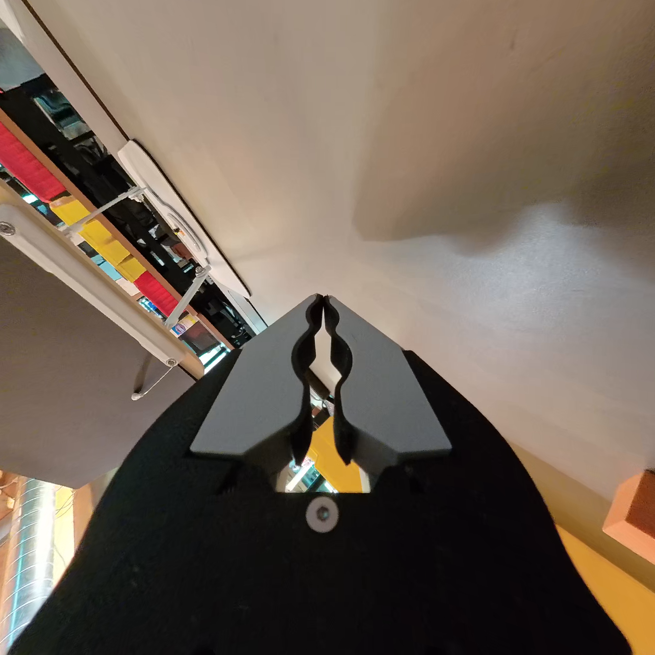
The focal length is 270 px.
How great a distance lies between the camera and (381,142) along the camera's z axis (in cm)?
9.7

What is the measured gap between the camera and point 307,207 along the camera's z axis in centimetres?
15.6

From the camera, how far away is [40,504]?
7.508 ft

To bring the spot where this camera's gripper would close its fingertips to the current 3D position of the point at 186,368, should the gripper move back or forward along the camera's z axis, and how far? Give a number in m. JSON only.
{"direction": "forward", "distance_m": 0.232}

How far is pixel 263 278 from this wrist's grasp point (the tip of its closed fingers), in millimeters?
181

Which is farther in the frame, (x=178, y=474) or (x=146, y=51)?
(x=146, y=51)

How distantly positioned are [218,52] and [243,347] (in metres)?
0.132

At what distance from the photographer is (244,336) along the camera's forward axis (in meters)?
1.968

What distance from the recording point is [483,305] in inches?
4.57

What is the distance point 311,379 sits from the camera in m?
0.507

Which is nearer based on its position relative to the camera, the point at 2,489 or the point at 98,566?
the point at 98,566

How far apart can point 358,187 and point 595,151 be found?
7.7 cm

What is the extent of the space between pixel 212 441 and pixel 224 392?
0.052 feet

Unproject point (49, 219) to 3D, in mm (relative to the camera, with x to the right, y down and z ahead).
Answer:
(-1607, -622, 1587)

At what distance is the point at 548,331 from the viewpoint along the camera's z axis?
103 mm

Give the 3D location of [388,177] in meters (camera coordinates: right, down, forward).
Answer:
(0.023, -0.058, 0.106)

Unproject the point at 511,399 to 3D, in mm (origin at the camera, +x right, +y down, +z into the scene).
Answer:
(98, 38, 147)

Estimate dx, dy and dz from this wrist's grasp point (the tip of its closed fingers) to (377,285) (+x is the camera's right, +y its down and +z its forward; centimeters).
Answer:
(2.9, -1.1, 0.9)

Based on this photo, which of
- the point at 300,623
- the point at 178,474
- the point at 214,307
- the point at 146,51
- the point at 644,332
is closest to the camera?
the point at 300,623

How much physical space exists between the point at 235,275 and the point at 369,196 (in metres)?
0.308

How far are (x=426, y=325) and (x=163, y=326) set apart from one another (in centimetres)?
32.9

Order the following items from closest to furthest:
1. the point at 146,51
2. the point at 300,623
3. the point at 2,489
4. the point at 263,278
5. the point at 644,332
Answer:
the point at 300,623, the point at 644,332, the point at 146,51, the point at 263,278, the point at 2,489

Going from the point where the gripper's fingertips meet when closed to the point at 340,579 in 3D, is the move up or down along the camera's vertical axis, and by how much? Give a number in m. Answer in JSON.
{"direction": "down", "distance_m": 0.054}

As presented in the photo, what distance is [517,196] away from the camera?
0.260 feet

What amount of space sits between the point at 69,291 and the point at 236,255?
0.172 m

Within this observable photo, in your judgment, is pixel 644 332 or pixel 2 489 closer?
pixel 644 332

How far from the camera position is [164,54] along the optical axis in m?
0.150
